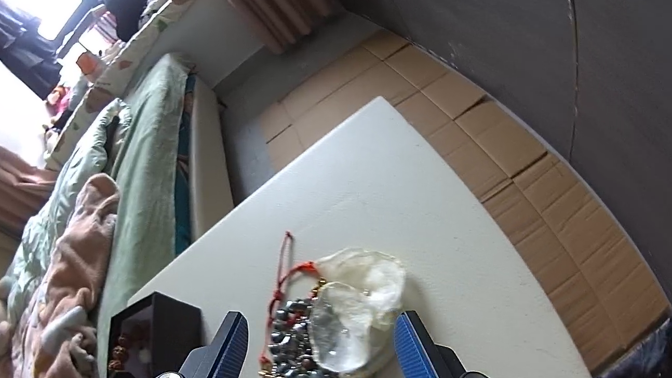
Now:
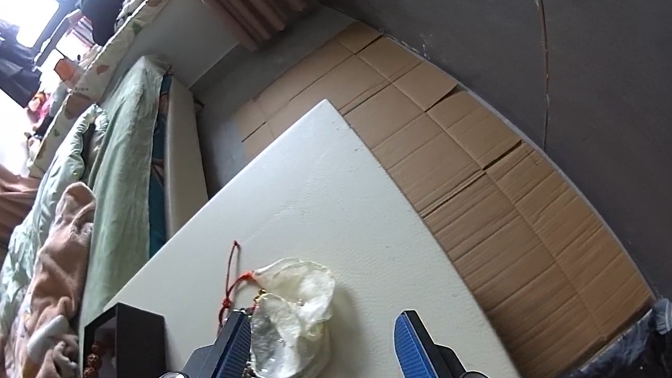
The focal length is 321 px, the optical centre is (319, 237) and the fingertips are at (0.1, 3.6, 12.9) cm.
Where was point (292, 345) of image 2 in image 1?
[362, 335]
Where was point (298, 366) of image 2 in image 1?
[366, 357]
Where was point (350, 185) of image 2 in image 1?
[414, 179]
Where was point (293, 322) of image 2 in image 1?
[363, 311]
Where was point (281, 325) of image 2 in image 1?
[347, 315]
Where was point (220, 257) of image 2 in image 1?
[269, 248]
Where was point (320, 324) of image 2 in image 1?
[391, 313]
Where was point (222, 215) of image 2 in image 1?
[270, 206]
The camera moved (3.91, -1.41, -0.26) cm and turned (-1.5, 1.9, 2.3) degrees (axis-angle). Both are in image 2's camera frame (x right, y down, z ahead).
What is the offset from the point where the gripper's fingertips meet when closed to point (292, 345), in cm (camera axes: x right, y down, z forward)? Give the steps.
Match in image 1: (362, 335)
Lens distortion: small
Corrected for the turn = (362, 335) rotated by (1.5, -1.9, -2.3) degrees = (355, 324)
Shift in x = 355 - 292 = 63 px
Pixels from centre = 355 - 319 = 36 px
Depth = (focal length * move right - pixels from centre * move ahead) / shift = (321 * 3.91 - 36 * (-0.26)) / 63 = (1255.11 - (-9.36)) / 63 = 1264.47 / 63 = 20.1 cm
Right of the camera ≈ -1.8 cm
Down from the camera ≈ 7.1 cm
Offset = (right, down, depth) - fingertips = (-1.8, 7.1, 20.1) - (0.1, 3.6, 12.9) = (-1.9, 3.5, 7.2) cm
Between the fingers? no
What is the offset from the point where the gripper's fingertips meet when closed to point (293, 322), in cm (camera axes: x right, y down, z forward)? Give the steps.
Match in image 1: (363, 311)
Lens distortion: small
Corrected for the turn = (363, 311) rotated by (1.5, -1.9, -2.3) degrees = (355, 300)
Shift in x = 355 - 293 = 62 px
Pixels from centre = 355 - 319 = 36 px
Depth = (focal length * move right - pixels from centre * move ahead) / shift = (321 * 3.91 - 36 * (-0.26)) / 62 = (1255.11 - (-9.36)) / 62 = 1264.47 / 62 = 20.4 cm
Right of the camera ≈ -1.7 cm
Down from the camera ≈ 5.6 cm
Offset = (right, down, depth) - fingertips = (-1.7, 5.6, 20.4) - (0.1, 3.6, 12.9) = (-1.8, 2.0, 7.5) cm
Between the fingers? no
